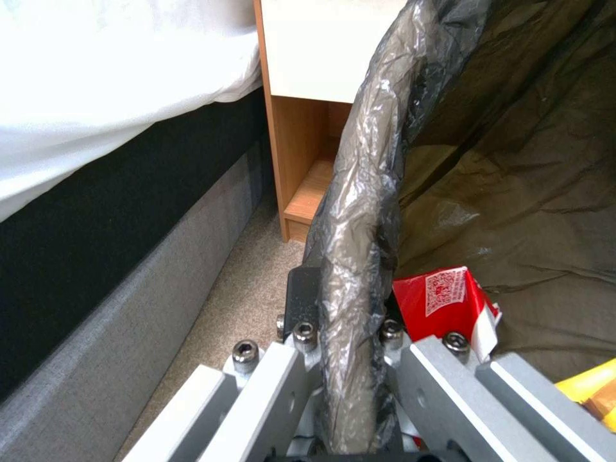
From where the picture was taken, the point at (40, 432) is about 33.6 cm away.
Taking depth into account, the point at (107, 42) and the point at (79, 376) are 28.9 cm apart.
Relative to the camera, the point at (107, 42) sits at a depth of 33.1 cm.
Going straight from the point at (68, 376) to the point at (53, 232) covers 13.9 cm.
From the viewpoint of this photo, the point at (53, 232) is 30.1 cm away.
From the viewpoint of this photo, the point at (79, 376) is 36.8 cm away.
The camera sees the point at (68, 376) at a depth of 35.6 cm.
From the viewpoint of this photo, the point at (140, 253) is 41.2 cm away.
